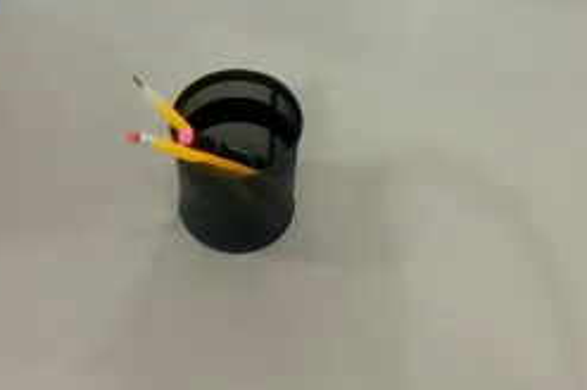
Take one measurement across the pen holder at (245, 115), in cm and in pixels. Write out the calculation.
True size ≈ 12.1 cm
Edge pixels: (240, 70), (240, 250)
Apparent size = 250 − 70 = 180 px
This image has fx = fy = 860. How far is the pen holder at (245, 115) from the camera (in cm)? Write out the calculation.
Depth = focal length × true size ÷ apparent size = 860 × 12.1 ÷ 180 = 57.8 cm
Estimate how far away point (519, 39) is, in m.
0.680
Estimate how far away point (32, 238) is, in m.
0.609
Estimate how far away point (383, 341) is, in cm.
56.2
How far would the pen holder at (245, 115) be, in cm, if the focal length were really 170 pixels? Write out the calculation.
Depth = focal length × true size ÷ apparent size = 170 × 12.1 ÷ 180 = 11.4 cm
